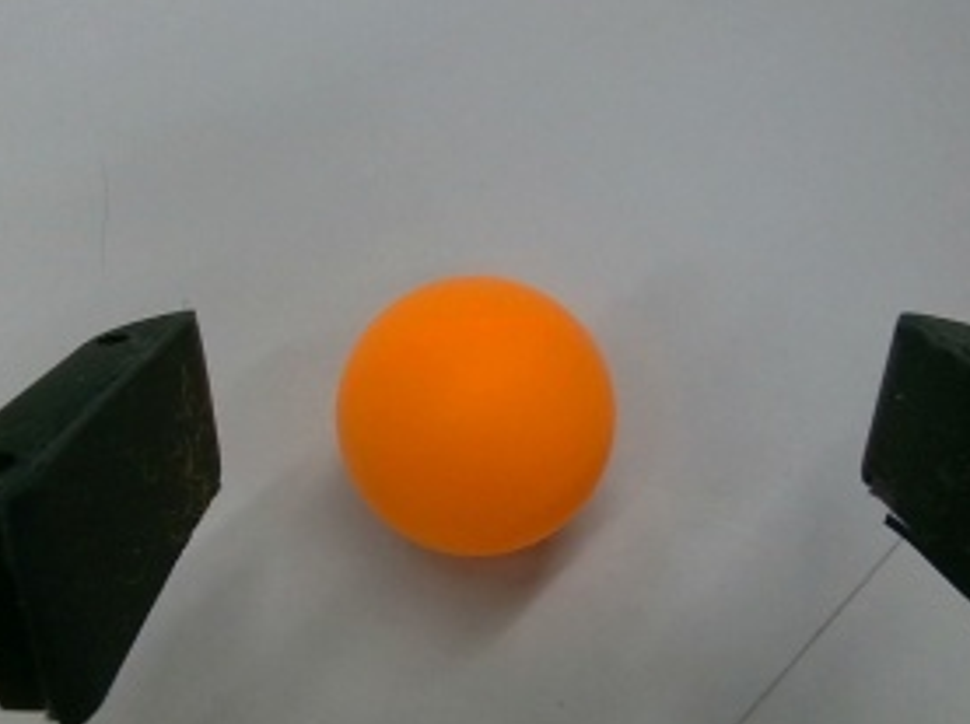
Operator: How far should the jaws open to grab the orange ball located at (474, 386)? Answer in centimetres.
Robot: 3.8 centimetres
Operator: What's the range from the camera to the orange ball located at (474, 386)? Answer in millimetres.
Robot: 97 millimetres
